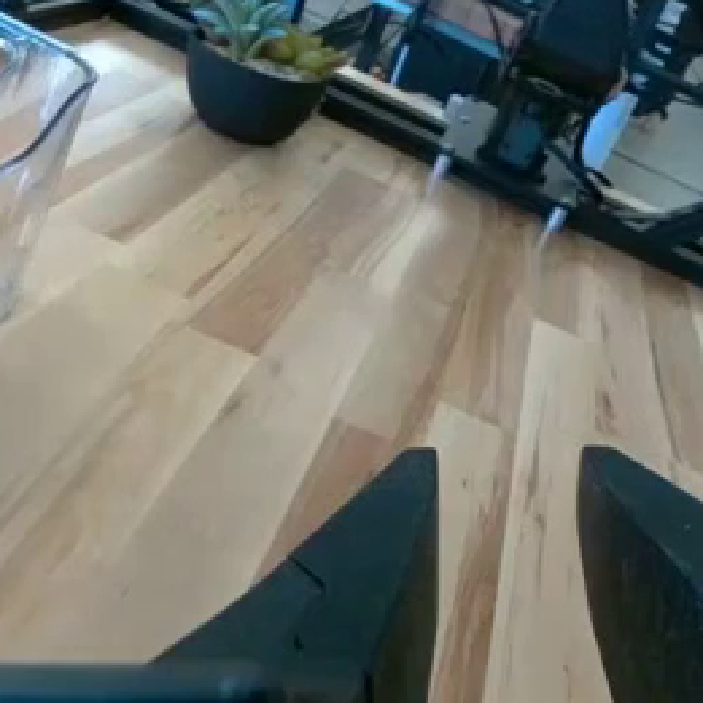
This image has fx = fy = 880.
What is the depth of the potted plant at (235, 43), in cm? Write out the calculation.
Real span ≈ 8.4 cm
Opposite edges: (188, 81), (283, 5)
Apparent span = √((283 - 188)² + (81 - 5)²) = 122 px
Depth = focal length · real span / apparent span = 880 · 8.4 / 122 = 60.6 cm
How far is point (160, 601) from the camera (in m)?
0.280
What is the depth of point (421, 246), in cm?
60.1
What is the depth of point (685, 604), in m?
0.073
